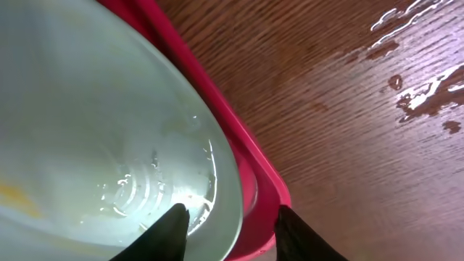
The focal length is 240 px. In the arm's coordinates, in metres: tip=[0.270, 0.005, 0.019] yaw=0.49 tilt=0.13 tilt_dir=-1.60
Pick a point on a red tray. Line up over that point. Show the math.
Red tray: pixel (249, 180)
Spot straight below the gripper: (233, 168)
Gap right in the image ~ 0.009 m
Gap up in the image ~ -0.007 m
Image right, in the arm's axes = (cos(yaw), sin(yaw)) = (cos(0.49), sin(0.49)) = (0.882, 0.471)
Image up, in the arm's axes = (-sin(yaw), cos(yaw)) = (-0.471, 0.882)
Move = gap right * image right + gap up * image up = 0.009 * (0.882, 0.471) + (-0.007) * (-0.471, 0.882) = (0.011, -0.002) m
Goal = tip + move = (0.270, 0.005) + (0.011, -0.002) = (0.281, 0.003) m
Distance to move = sqrt(0.011**2 + (-0.002)**2) = 0.011 m
Lined up before the move (within 0.02 m)? 0.011 < 0.02, so yes
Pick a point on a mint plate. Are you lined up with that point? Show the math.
Mint plate: pixel (86, 130)
Spot straight below the gripper: (233, 168)
Gap right in the image ~ -0.072 m
Gap up in the image ~ 0.019 m
Image right, in the arm's axes = (cos(yaw), sin(yaw)) = (cos(0.49), sin(0.49)) = (0.882, 0.471)
Image up, in the arm's axes = (-sin(yaw), cos(yaw)) = (-0.471, 0.882)
Move = gap right * image right + gap up * image up = -0.072 * (0.882, 0.471) + 0.019 * (-0.471, 0.882) = (-0.072, -0.017) m
Goal = tip + move = (0.270, 0.005) + (-0.072, -0.017) = (0.198, -0.012) m
Distance to move = sqrt((-0.072)**2 + (-0.017)**2) = 0.074 m
Lined up (within 0.02 m)? 0.074 >= 0.02, so no
